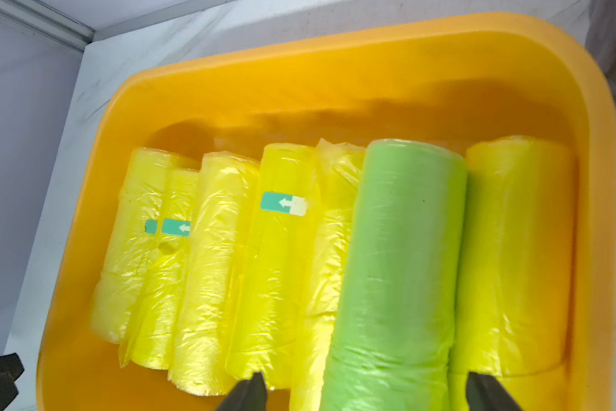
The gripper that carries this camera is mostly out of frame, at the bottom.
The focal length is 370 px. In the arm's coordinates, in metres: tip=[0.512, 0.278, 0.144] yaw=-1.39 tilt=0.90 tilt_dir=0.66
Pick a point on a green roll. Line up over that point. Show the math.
Green roll: at (395, 291)
Going straight down, the gripper lands at: (433, 373)
Gap right in the image ~ -0.010 m
Gap up in the image ~ 0.027 m
Image right, in the arm's axes = (cos(yaw), sin(yaw)) = (cos(-1.39), sin(-1.39)) = (0.180, -0.984)
Image up, in the arm's axes = (-sin(yaw), cos(yaw)) = (0.984, 0.180)
Move = gap right * image right + gap up * image up = -0.010 * (0.180, -0.984) + 0.027 * (0.984, 0.180) = (0.025, 0.015) m
Goal = tip + move = (0.512, 0.278) + (0.025, 0.015) = (0.537, 0.293) m
Length of the move = sqrt(0.025**2 + 0.015**2) = 0.029 m
Lined up before moving (within 0.02 m)? 0.029 >= 0.02, so no
